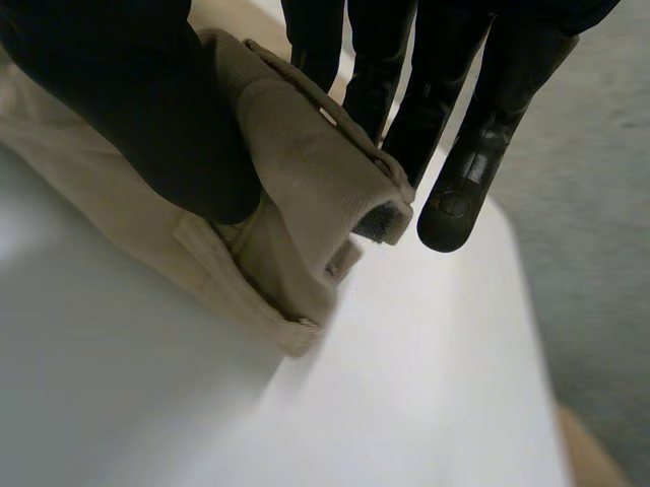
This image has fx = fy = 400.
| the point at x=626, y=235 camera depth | 0.63 meters. |
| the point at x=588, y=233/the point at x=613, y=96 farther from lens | The point at x=588, y=233. |
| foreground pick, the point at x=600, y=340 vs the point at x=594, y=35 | The point at x=594, y=35. |
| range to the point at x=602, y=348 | 0.73 meters. |
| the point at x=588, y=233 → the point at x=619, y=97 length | 0.21 meters. |
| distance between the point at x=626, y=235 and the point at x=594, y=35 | 0.31 meters. |
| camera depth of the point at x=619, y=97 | 0.55 meters. |
